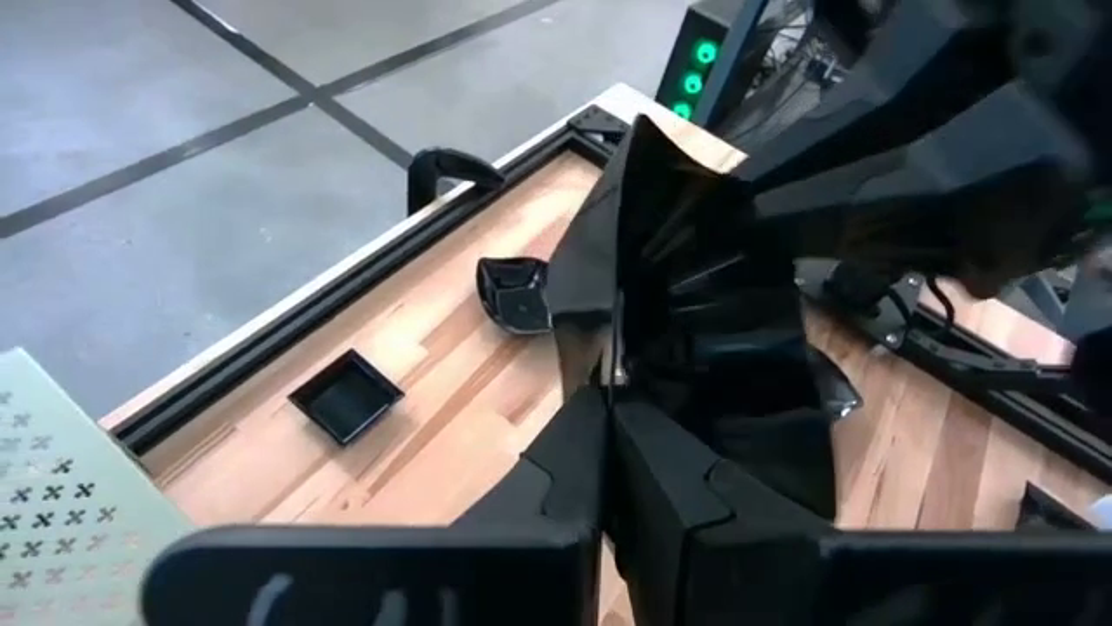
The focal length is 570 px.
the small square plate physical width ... 5.8 cm
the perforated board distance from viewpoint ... 23.0 cm
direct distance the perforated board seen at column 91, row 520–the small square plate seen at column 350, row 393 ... 21.3 cm
